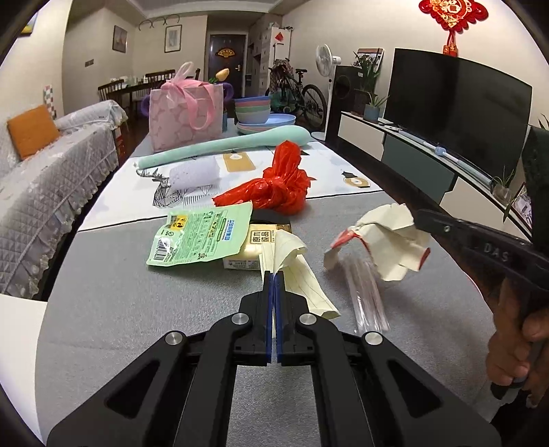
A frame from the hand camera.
depth of pixel (342, 151)
Report lengths in centimetres. Digits only.
=> 185.2
Tell me: the green wrapper at (202, 236) or the crumpled cream carton scrap at (387, 236), which is nearer the camera?
=> crumpled cream carton scrap
depth of the grey table at (136, 309)
Report lengths in centimetres. Digits only.
=> 16.9
